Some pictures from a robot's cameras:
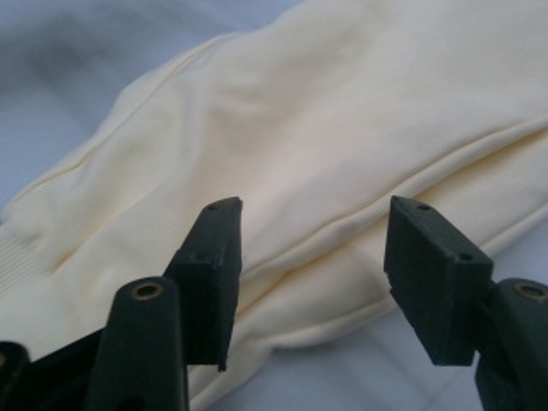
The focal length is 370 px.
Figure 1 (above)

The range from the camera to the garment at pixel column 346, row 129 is 16.2 cm.
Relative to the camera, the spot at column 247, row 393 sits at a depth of 13.8 cm.
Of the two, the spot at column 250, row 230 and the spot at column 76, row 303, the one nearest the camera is the spot at column 250, row 230.
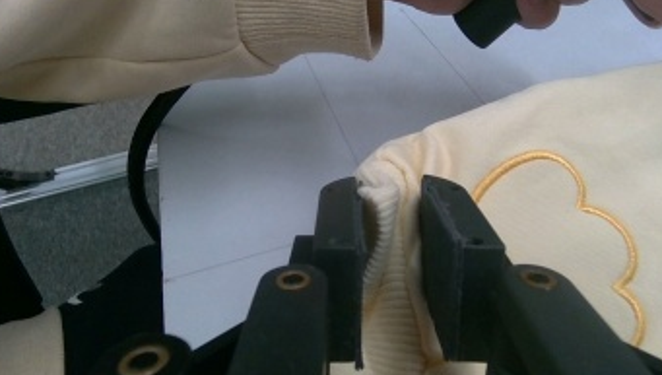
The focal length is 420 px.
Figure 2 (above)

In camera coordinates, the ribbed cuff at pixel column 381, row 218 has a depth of 9.6 cm.
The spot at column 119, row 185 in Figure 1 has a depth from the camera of 17.6 cm.
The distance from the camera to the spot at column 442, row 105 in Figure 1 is 15.6 cm.
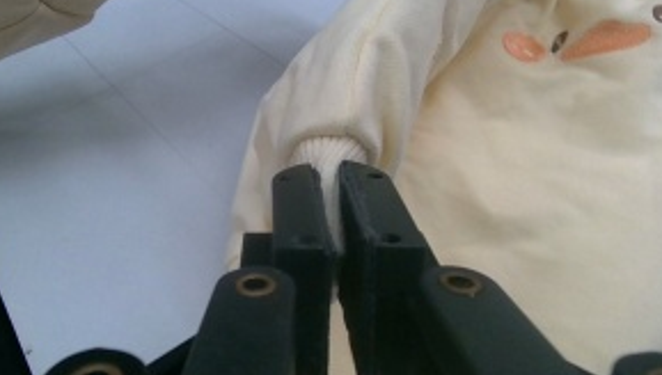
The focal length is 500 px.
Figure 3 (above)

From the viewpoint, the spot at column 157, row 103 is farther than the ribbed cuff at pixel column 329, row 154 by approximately 17.0 cm.
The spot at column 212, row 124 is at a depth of 28.8 cm.
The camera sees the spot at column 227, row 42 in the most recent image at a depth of 34.5 cm.
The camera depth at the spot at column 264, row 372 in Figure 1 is 14.0 cm.
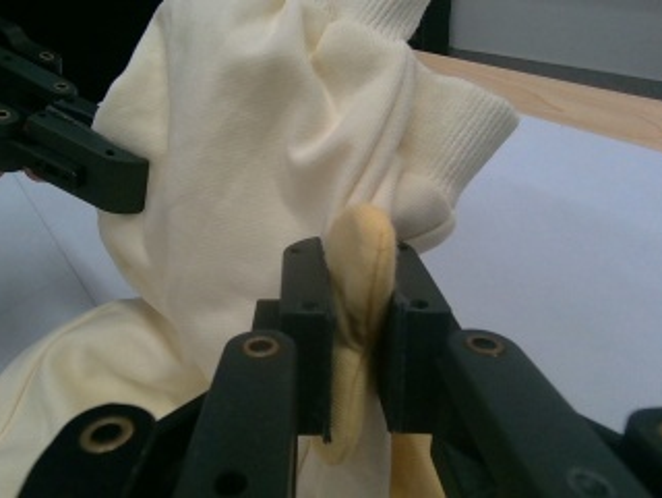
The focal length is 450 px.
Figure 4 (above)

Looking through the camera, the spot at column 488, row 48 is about 156.1 cm away.
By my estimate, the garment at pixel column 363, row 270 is 8.5 cm from the camera.
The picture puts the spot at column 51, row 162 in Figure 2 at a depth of 119.4 cm.
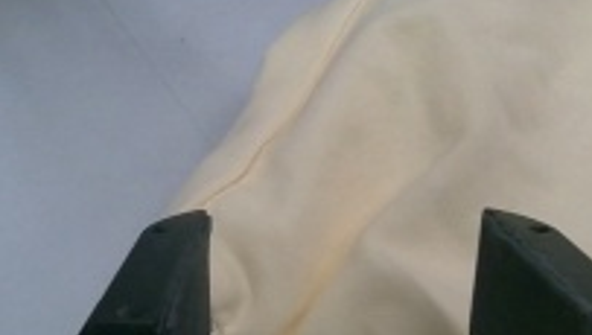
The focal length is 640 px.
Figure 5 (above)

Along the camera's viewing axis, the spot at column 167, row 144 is 21.7 cm out.
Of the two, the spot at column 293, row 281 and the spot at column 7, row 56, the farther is the spot at column 7, row 56.
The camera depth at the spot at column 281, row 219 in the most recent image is 14.1 cm.
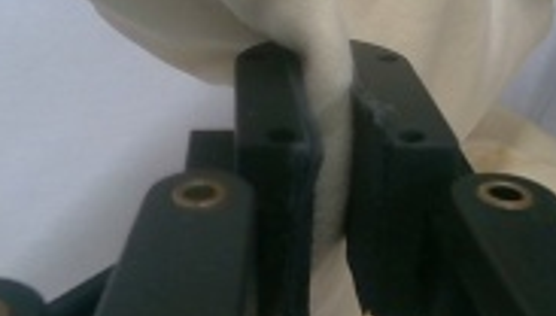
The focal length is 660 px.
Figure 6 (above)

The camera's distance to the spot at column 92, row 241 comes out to 19.3 cm.
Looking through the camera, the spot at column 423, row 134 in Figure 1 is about 14.4 cm away.
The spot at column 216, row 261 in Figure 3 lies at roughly 22.4 cm from the camera.
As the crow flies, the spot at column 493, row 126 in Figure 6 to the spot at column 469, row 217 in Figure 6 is 17.0 cm.
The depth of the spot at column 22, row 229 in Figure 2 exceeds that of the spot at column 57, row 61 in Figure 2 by 85.9 cm.
